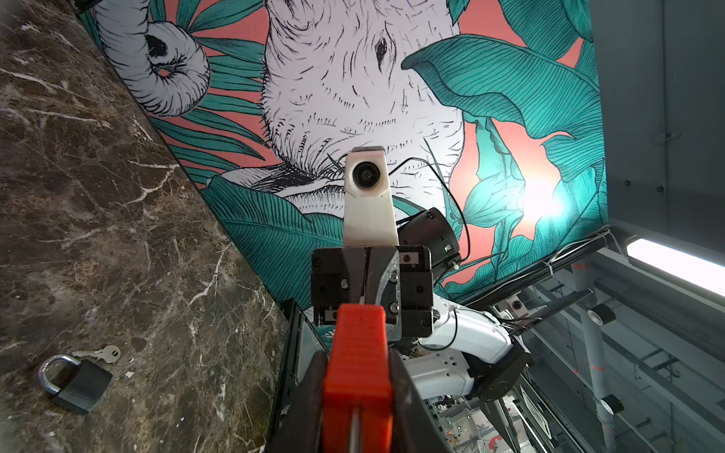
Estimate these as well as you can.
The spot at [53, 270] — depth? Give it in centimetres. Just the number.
24.2
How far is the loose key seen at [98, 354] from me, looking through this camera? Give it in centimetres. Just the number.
24.4
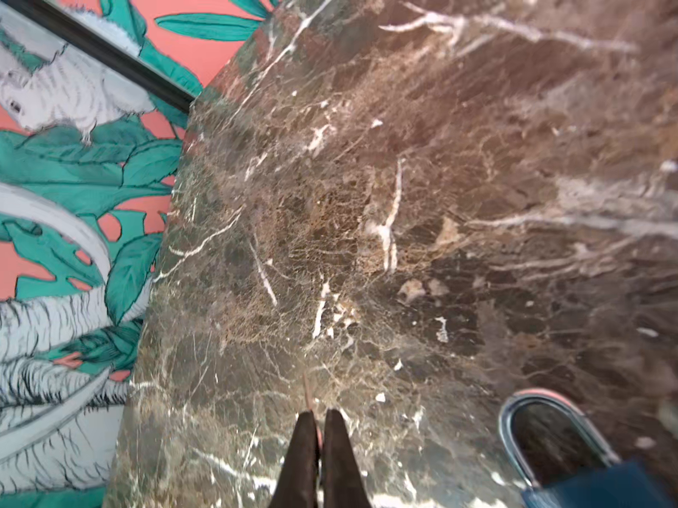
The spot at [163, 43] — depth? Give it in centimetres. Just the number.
49.4
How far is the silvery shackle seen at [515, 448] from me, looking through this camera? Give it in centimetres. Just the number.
11.6
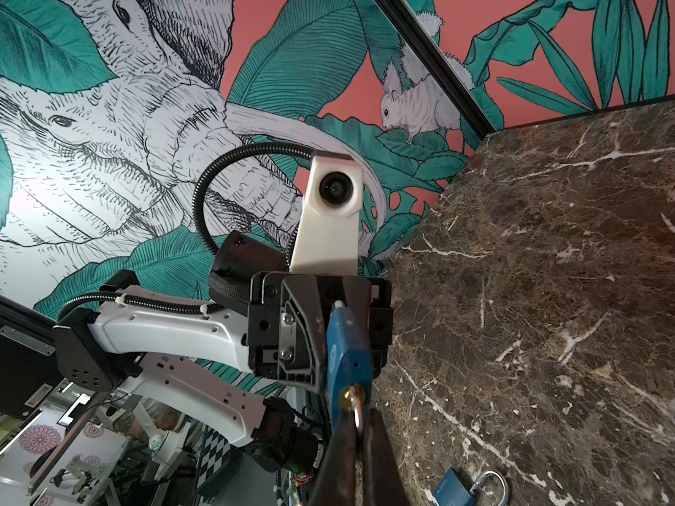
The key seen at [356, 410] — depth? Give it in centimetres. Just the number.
8.5
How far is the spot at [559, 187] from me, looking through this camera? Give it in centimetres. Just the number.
42.8
